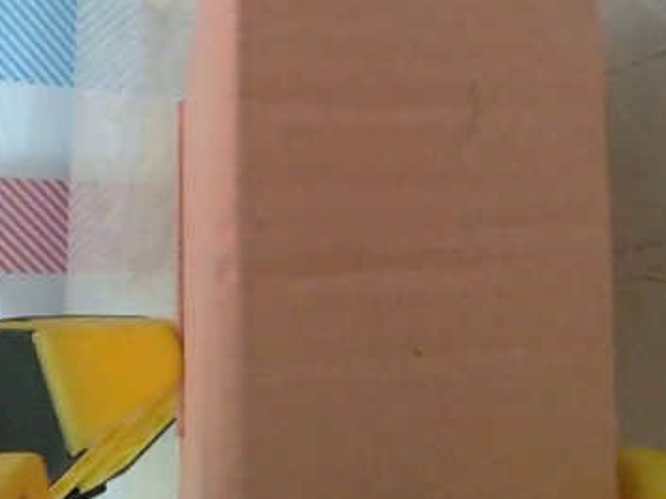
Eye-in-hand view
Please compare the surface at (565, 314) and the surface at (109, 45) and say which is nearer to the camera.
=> The surface at (565, 314) is nearer.
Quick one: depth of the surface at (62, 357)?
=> I'd estimate 195 mm.
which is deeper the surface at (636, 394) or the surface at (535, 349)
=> It's the surface at (636, 394).
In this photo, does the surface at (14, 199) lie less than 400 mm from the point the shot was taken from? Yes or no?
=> no
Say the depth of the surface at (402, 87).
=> Its depth is about 74 mm.
